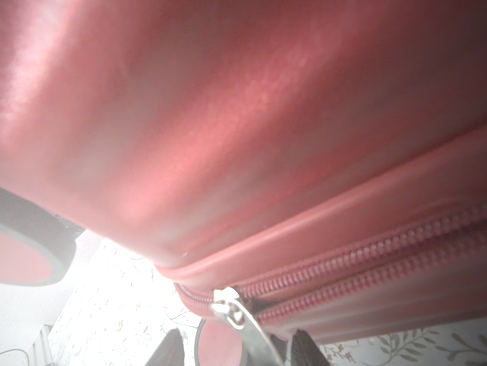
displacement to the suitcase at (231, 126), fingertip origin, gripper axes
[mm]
2 left; 80 up; 14 back
